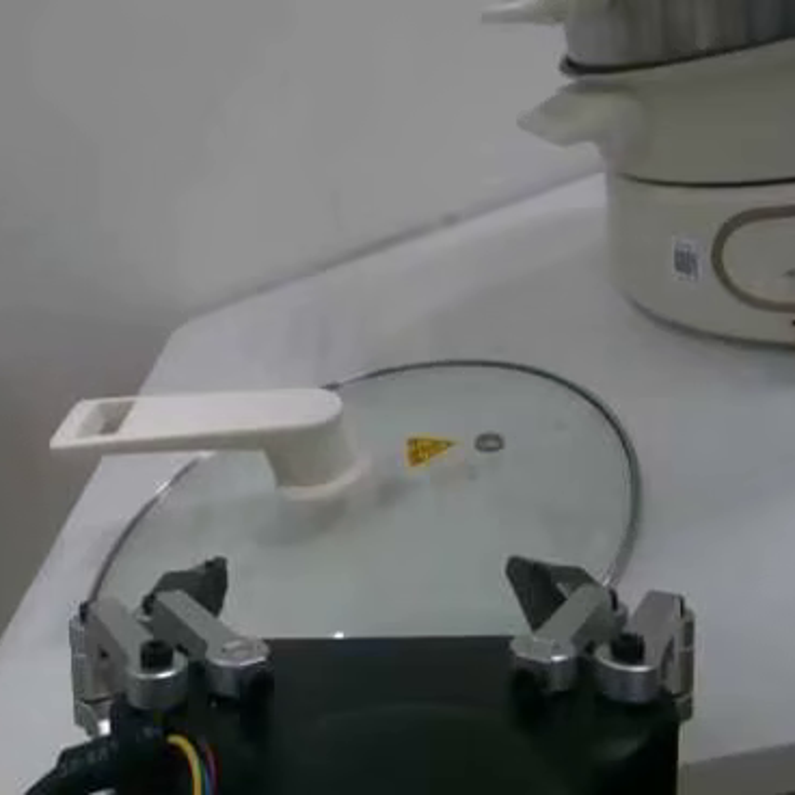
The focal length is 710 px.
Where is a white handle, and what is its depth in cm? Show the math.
Location: (208, 424)
Edges: (50, 445), (355, 445)
Apparent size = 355 - 50 = 305 px
Actual size ≈ 14.7 cm
Distance from the camera = focal length * actual size / apparent size = 710 * 14.7 / 305 = 34.2 cm
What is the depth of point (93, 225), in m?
0.76
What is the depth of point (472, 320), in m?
0.52
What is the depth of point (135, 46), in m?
0.67
